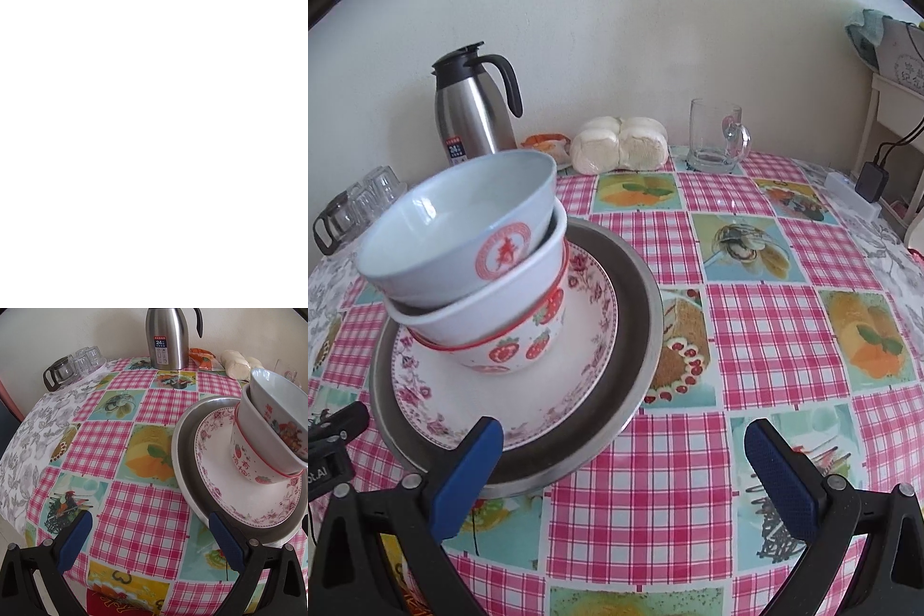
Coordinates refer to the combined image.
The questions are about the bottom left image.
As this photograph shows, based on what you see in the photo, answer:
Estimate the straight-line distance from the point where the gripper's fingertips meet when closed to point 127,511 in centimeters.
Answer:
7.7

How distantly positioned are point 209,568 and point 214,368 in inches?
19.20

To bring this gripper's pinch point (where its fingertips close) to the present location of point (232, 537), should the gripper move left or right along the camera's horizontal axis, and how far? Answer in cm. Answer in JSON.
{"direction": "right", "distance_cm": 5.2}

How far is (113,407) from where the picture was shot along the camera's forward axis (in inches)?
12.37

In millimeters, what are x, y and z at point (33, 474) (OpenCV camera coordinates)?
(-279, 24, 249)

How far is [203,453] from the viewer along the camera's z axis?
0.586 feet

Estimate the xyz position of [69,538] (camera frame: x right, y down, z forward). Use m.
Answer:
(-0.050, 0.044, 0.066)

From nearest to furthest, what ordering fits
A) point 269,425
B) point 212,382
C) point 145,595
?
point 269,425, point 145,595, point 212,382

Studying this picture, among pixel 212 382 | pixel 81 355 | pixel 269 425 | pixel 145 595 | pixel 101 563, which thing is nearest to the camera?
pixel 269 425

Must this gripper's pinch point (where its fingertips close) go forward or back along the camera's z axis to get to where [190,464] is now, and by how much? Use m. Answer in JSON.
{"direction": "forward", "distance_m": 0.028}

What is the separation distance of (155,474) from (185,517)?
7.8 centimetres

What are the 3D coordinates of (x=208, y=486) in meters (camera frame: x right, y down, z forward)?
(0.057, 0.025, 0.142)

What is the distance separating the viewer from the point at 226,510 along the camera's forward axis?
127 mm

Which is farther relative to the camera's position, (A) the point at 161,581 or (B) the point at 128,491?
(B) the point at 128,491

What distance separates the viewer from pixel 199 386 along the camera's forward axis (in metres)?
0.327

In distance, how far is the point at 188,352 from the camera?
14.00 inches

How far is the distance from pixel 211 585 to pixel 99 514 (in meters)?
0.188

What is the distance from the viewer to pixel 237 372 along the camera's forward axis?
0.314 metres

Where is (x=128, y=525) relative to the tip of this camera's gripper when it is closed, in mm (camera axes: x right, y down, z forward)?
(-29, 43, 53)

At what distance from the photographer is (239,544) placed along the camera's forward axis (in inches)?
2.40

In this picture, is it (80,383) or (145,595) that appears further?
(80,383)

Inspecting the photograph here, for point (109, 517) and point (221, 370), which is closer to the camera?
point (109, 517)

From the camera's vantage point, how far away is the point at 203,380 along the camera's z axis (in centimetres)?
33.9

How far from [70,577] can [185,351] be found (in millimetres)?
602

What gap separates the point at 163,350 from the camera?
326 mm

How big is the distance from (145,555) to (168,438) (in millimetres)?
188

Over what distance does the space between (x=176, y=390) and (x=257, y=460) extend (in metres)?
0.276
